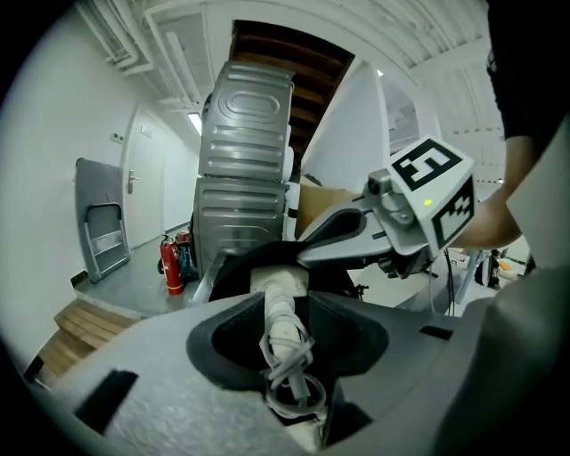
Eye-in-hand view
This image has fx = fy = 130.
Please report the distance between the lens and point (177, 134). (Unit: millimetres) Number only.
2118
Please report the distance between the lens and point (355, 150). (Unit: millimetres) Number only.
1193
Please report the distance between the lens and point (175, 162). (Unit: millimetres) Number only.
2290
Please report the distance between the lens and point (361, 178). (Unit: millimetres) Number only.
1156
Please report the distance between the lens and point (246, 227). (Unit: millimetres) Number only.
752
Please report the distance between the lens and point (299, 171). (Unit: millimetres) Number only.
2641
